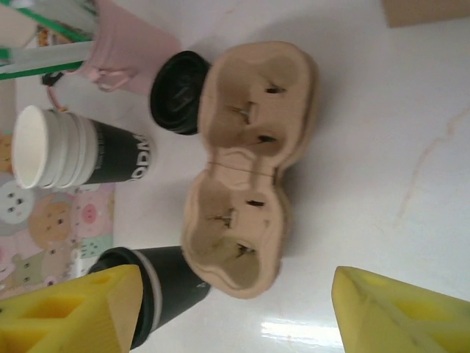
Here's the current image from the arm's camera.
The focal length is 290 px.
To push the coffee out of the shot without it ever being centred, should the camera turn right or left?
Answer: right
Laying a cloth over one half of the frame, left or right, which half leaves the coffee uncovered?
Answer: right
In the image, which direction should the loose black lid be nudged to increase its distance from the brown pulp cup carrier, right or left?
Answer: left
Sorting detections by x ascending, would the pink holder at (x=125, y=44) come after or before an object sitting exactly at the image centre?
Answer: before
